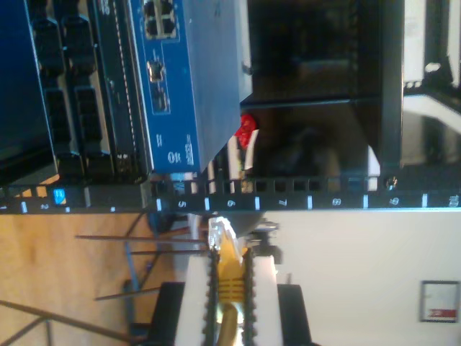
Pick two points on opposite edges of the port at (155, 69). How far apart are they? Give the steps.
Real size ≈ 1.6 cm
Opposite edges: (155, 61), (155, 81)
Size in the image = 81 - 61 = 20 px
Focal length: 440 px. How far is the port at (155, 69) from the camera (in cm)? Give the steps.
Depth = focal length · real size / size in the image = 440 · 1.6 / 20 = 35.2 cm
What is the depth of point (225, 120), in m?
0.488
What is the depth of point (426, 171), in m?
0.346
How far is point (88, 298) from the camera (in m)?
2.175
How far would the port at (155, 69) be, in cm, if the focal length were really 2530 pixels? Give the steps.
Depth = focal length · real size / size in the image = 2530 · 1.6 / 20 = 202.4 cm
